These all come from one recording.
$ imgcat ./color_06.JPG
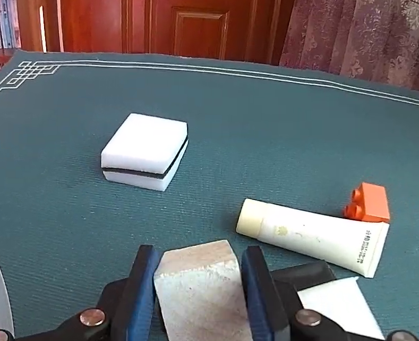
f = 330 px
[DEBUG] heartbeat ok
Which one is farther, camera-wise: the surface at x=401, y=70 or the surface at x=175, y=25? The surface at x=175, y=25
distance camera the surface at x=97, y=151 265 millimetres
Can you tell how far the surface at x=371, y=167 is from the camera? 284 millimetres
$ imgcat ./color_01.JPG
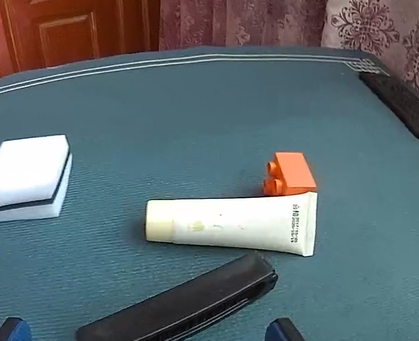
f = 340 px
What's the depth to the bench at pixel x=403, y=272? 193 millimetres
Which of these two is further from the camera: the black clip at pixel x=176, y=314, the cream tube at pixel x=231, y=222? The cream tube
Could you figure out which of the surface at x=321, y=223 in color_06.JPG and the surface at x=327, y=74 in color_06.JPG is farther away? The surface at x=327, y=74 in color_06.JPG
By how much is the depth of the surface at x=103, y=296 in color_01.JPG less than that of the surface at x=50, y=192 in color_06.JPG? 63 millimetres
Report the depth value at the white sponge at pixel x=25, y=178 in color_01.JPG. 183 millimetres
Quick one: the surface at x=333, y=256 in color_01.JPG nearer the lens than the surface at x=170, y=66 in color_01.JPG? Yes
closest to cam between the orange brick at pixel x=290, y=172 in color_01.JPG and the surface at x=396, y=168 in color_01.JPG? The orange brick at pixel x=290, y=172 in color_01.JPG
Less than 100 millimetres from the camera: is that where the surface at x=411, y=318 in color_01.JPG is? No
